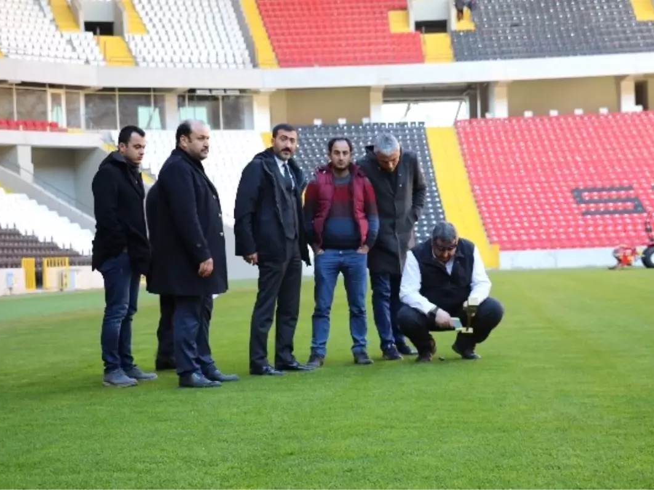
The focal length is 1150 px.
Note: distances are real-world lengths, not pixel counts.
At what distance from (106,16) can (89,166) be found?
27.6ft

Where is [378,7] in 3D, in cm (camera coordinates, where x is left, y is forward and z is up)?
(-229, 5120, 1060)

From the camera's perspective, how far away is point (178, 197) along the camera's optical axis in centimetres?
882

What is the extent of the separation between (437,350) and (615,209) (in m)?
32.2

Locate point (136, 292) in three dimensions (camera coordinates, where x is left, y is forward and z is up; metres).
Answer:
(1.64, 9.92, -0.41)

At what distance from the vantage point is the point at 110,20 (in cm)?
4889

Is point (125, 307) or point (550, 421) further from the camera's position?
point (125, 307)

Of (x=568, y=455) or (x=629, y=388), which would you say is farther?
(x=629, y=388)

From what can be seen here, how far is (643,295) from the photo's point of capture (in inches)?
747

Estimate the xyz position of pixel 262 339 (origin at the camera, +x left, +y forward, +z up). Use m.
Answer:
(0.55, 9.66, -0.79)

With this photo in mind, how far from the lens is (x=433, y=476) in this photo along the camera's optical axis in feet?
17.0

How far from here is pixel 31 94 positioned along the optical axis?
44193 mm

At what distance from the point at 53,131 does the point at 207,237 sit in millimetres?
34289

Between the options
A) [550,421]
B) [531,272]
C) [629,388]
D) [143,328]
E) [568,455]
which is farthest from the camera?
[531,272]

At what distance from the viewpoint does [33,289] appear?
3082 centimetres

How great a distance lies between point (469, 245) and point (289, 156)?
1.74m

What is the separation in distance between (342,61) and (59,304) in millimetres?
27308

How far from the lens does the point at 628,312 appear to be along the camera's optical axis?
50.1ft

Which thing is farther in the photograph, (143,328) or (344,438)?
(143,328)

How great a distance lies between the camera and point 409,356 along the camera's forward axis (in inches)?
426

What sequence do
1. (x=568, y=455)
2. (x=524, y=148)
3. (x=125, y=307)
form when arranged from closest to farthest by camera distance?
(x=568, y=455) → (x=125, y=307) → (x=524, y=148)

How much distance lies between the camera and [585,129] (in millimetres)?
47258

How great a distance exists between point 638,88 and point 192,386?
46274mm
